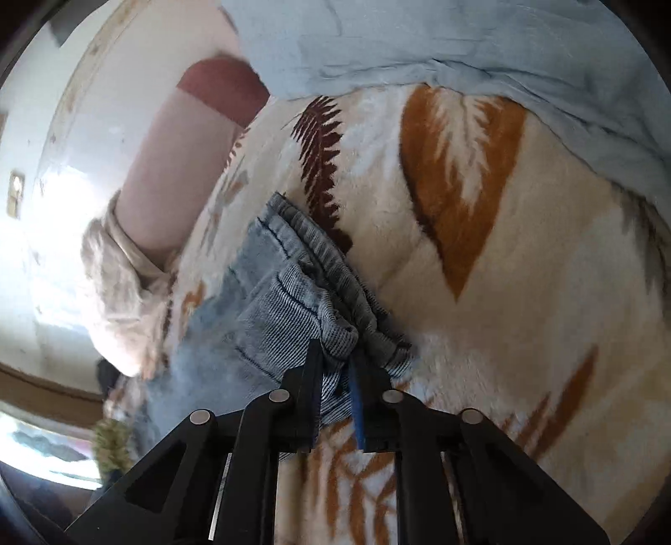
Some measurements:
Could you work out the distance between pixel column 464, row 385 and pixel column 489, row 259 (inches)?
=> 2
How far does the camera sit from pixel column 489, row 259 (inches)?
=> 4
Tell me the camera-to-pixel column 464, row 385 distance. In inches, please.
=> 3
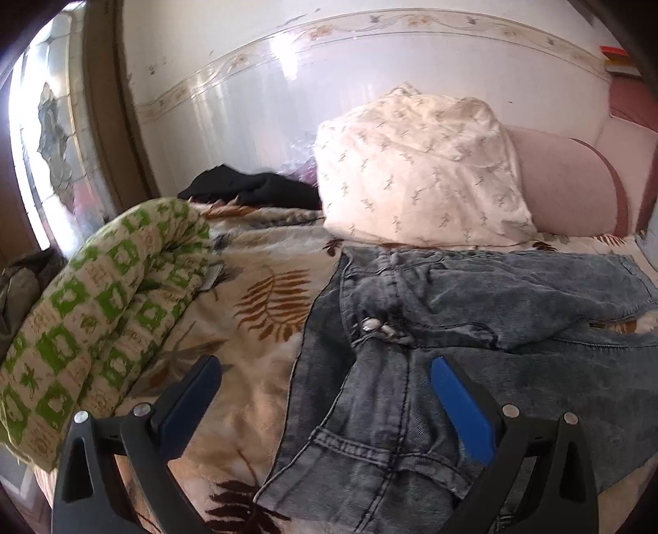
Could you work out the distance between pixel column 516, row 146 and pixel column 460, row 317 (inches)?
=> 17
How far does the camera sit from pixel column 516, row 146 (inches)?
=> 14
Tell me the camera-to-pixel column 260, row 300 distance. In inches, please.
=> 14
